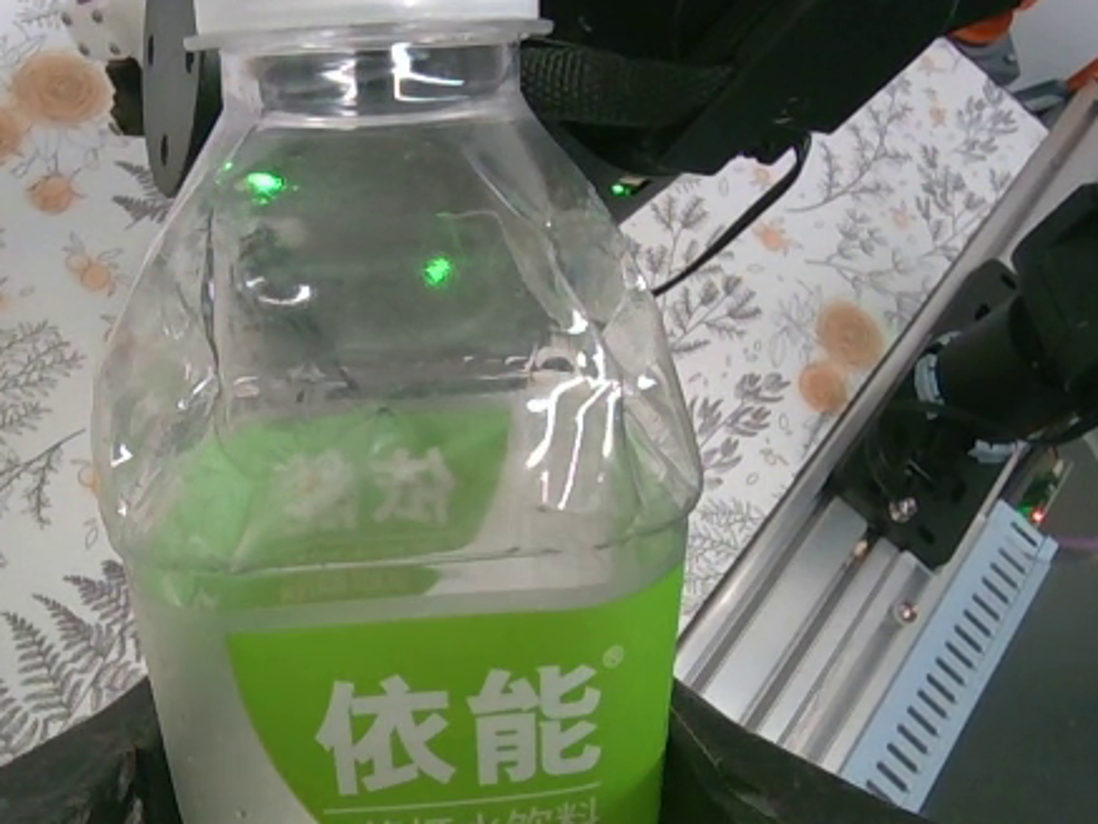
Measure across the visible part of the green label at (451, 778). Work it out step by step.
True span ≈ 3.6 cm
Edges: (299, 800), (662, 748)
Span in pixels = √((662 − 299)² + (800 − 748)²) = 367 px
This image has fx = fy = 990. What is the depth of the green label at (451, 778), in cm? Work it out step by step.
Distance = focal length × true span ÷ span in pixels = 990 × 3.6 ÷ 367 = 9.7 cm
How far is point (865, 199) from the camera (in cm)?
55.7
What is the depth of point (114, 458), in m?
0.091
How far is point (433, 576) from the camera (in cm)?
8.4
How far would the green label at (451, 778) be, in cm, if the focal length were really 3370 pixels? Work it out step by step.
Distance = focal length × true span ÷ span in pixels = 3370 × 3.6 ÷ 367 = 33.1 cm
